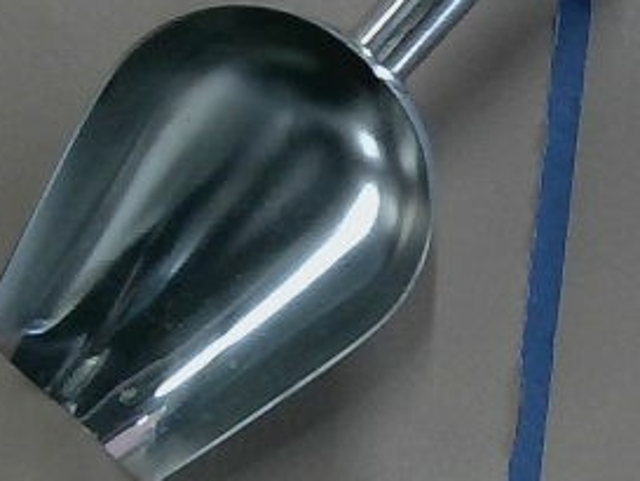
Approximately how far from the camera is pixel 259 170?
0.283 meters

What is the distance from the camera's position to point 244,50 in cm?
27.3

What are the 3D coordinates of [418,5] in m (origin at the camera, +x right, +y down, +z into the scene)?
(0.024, -0.056, 0.259)

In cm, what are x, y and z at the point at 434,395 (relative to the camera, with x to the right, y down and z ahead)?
(3.3, 4.5, 30.9)

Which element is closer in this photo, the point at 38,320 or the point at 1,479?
the point at 38,320

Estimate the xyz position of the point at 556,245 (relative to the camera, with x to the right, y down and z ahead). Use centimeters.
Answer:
(6.7, 0.1, 30.1)

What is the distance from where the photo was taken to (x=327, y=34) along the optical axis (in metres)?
0.261

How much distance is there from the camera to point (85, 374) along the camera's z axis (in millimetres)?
303

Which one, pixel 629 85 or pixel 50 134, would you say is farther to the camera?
pixel 50 134

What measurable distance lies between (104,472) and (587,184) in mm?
162

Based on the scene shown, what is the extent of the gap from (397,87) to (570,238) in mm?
75

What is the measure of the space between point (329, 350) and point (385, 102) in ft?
0.221

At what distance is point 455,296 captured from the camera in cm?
30.6

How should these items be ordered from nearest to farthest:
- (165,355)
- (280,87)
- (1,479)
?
1. (280,87)
2. (165,355)
3. (1,479)

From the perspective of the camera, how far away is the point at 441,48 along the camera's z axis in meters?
0.299

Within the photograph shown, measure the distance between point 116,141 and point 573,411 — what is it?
0.479 feet

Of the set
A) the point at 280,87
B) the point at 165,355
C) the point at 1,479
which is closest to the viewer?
the point at 280,87

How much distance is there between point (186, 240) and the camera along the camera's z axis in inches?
11.37

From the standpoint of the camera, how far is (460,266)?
1.000ft

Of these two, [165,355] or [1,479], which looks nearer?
[165,355]

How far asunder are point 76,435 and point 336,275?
96 mm

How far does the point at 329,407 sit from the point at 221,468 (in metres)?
0.036

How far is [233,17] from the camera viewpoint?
269 mm
